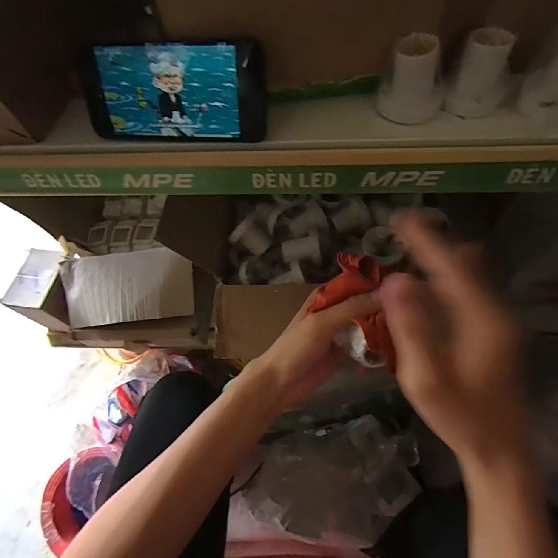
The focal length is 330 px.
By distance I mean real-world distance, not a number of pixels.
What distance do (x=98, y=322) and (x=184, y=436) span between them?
1.247 feet

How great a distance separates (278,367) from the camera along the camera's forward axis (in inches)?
11.50

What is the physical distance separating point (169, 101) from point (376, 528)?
0.627 metres

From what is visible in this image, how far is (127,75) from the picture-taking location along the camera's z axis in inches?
11.37

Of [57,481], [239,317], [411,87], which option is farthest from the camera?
[57,481]

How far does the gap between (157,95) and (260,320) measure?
0.872ft

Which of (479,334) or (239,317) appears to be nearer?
(479,334)

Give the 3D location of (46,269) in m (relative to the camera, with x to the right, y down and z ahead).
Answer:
(-0.449, -0.018, 0.639)

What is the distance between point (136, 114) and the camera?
0.303m

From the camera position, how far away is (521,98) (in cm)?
30.2

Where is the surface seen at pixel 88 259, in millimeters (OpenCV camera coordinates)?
(-344, -35, 598)

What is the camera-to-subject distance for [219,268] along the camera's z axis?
0.486 metres

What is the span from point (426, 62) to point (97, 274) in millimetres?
575

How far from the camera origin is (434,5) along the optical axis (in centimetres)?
27.2

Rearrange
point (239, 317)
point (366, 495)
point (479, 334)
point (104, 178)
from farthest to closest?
1. point (366, 495)
2. point (239, 317)
3. point (104, 178)
4. point (479, 334)

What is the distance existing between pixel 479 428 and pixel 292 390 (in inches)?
6.18

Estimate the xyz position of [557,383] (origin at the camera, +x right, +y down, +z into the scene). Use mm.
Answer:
(432, 163, 513)

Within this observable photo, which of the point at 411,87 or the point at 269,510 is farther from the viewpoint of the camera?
the point at 269,510

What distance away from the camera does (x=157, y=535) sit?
0.276m

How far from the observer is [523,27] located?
0.917 ft

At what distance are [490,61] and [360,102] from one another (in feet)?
0.357

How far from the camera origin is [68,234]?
25.44 inches

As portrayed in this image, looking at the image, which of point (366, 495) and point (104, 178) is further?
point (366, 495)
